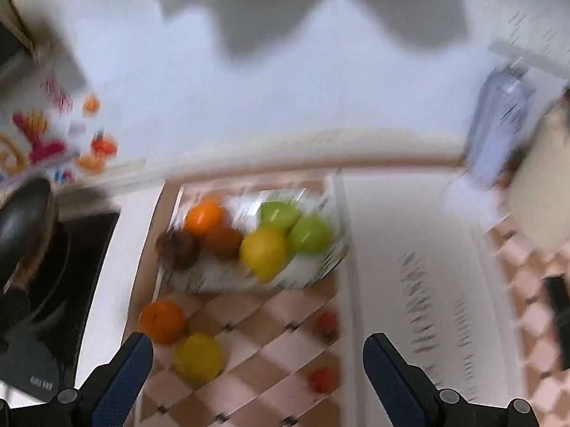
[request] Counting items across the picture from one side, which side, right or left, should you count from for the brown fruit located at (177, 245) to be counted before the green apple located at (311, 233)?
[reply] Left.
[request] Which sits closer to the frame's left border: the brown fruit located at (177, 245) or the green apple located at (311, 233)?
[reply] The brown fruit.
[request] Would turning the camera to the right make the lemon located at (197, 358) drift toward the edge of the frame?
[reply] Yes.
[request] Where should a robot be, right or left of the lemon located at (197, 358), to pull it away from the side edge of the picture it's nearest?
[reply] Right.
